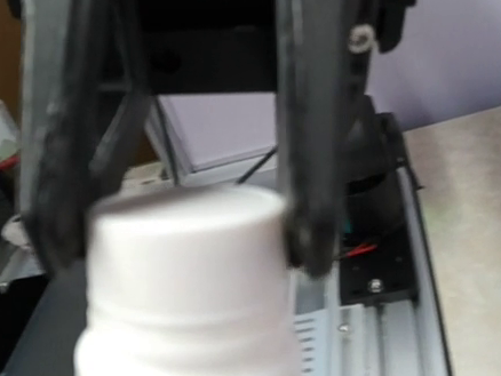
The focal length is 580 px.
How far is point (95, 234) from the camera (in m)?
0.077
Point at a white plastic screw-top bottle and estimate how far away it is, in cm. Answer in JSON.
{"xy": [189, 326], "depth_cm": 6.8}
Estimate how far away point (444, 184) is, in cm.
56.6
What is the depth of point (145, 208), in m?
0.078
